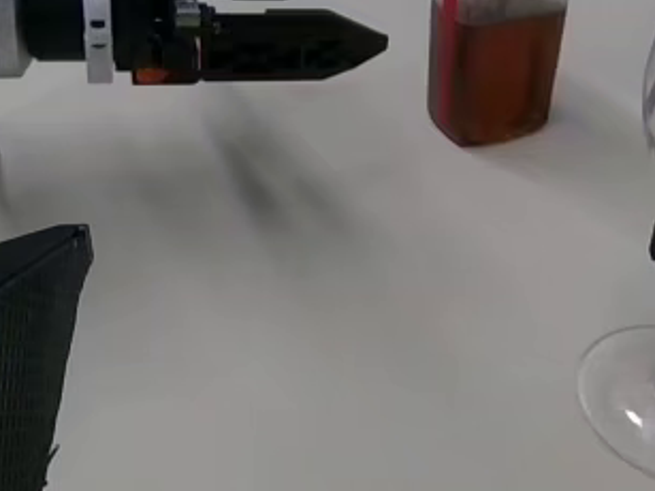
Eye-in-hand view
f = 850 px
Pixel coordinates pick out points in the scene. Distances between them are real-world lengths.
how far the point at (421,314) from the point at (425,246)
Tell me briefly.
Roughly 3.9 cm in a straight line.
how far the point at (350,417) from the point at (421,80)
Tell me briefly.
Roughly 21.7 cm in a straight line.
how far the point at (82,144) from the point at (611,393)
Tell me briefly.
Roughly 26.6 cm in a straight line.
What distance separates the point at (425,246) from the camera? Answer in a sentence.
I'd say 35.3 cm.
